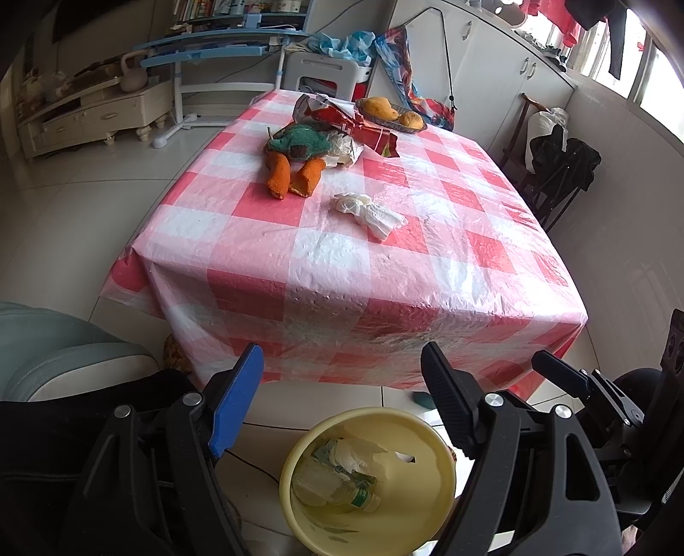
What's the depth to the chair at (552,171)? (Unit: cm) The range from the camera to the chair at (552,171) is 85.0 centimetres.
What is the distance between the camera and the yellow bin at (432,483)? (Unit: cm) The z-distance from the camera to the yellow bin at (432,483) is 27.2 centimetres.
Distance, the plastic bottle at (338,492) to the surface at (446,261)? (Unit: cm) Going straight from the plastic bottle at (338,492) to the surface at (446,261) covers 43.0 centimetres.
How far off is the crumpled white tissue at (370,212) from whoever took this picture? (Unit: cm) From the lens, the crumpled white tissue at (370,212) is about 21.1 centimetres away.
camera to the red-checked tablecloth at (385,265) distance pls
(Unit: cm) The distance between the lens and the red-checked tablecloth at (385,265) is 19.7 centimetres.
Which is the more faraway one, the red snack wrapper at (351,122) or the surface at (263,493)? Between the red snack wrapper at (351,122) and the surface at (263,493), the object deeper in the scene is the surface at (263,493).
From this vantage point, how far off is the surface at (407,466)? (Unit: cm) The depth of the surface at (407,466) is 34.3 centimetres.
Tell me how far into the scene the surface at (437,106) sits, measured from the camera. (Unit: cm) Relative to the camera, the surface at (437,106) sits at a depth of 104.8 centimetres.
